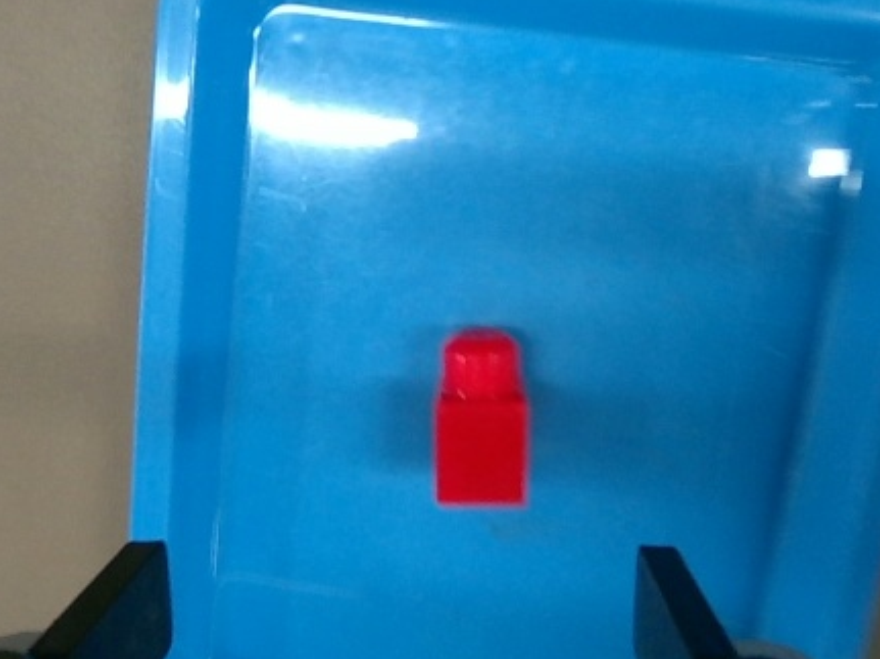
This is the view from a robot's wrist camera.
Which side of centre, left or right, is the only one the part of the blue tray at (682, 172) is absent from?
left
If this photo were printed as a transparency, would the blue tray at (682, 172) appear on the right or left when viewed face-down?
left
